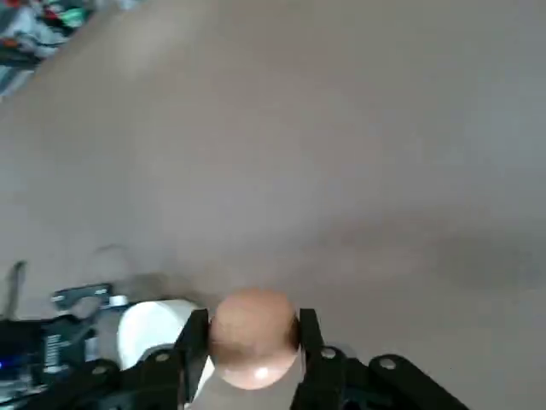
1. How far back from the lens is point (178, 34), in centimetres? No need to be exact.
Point (178, 34) sits about 39 cm away.
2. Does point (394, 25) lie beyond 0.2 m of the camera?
Yes.
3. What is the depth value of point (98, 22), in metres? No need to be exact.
0.46 m from the camera.
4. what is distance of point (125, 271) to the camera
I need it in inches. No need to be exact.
About 18 in.
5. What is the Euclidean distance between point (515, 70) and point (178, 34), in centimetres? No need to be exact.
Approximately 34 cm.
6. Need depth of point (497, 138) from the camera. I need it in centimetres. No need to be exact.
The camera is 23 cm from point (497, 138).
